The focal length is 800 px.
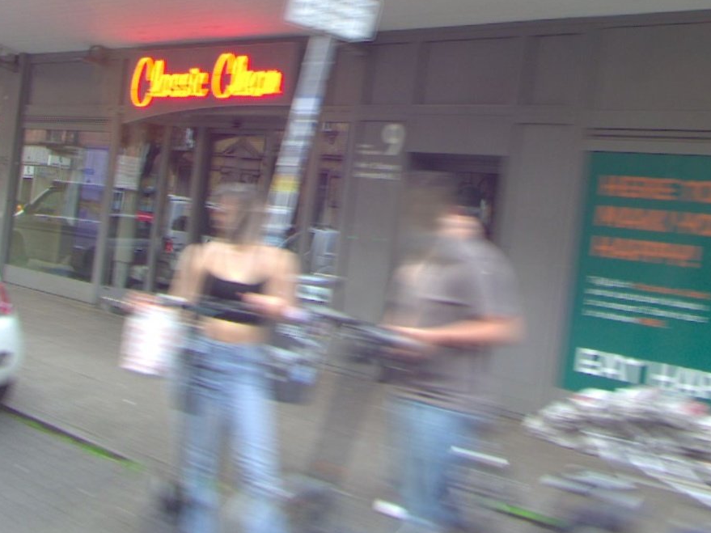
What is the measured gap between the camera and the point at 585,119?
6.62m

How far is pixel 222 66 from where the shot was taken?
368 inches

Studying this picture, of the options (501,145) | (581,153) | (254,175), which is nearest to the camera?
(581,153)

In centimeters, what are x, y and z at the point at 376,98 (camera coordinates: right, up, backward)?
(23, 166, -812)

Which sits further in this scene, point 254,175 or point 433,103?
point 254,175

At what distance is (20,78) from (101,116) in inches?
82.1

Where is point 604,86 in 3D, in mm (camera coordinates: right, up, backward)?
(2087, 1442, -6541)

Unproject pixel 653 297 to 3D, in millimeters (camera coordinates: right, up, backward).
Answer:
(2363, -233, -6208)

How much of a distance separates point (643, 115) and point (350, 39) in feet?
10.3

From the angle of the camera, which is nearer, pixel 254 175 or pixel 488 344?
pixel 488 344

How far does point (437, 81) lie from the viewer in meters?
7.61

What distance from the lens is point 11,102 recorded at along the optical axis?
12.3 meters

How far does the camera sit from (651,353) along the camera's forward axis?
6.19m

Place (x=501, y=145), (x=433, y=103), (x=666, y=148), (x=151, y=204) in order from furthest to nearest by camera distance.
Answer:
(x=151, y=204), (x=433, y=103), (x=501, y=145), (x=666, y=148)

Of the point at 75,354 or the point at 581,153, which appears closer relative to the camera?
the point at 581,153

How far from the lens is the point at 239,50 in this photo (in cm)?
922

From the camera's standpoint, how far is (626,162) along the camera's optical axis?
6402mm

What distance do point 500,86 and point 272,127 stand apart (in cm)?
336

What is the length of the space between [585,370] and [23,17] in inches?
313

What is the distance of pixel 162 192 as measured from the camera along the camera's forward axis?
35.5ft

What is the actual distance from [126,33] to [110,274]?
10.2 ft

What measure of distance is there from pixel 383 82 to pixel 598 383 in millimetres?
3581

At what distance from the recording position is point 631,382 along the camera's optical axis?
20.5 ft
